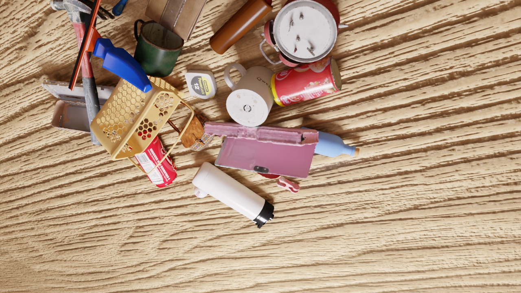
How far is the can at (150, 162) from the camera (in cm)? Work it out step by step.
Edges: (146, 147), (170, 183)
True size ≈ 11.2 cm
Size in the image = sqrt((170 - 146)^2 + (183 - 147)^2) = 43 px
Focal length ≈ 370 px
Distance = focal length * true size / size in the image = 370 * 11.2 / 43 = 96.4 cm
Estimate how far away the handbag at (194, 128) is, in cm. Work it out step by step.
Edges: (167, 121), (213, 138)
True size ≈ 11.4 cm
Size in the image = sqrt((213 - 167)^2 + (138 - 121)^2) = 49 px
Distance = focal length * true size / size in the image = 370 * 11.4 / 49 = 86.1 cm
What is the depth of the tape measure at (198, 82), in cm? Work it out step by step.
Edges: (186, 84), (216, 84)
True size ≈ 6.5 cm
Size in the image = 216 - 186 = 30 px
Distance = focal length * true size / size in the image = 370 * 6.5 / 30 = 80.2 cm
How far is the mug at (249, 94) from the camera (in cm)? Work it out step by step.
Edges: (252, 66), (252, 126)
True size ≈ 11.9 cm
Size in the image = 126 - 66 = 60 px
Distance = focal length * true size / size in the image = 370 * 11.9 / 60 = 73.4 cm
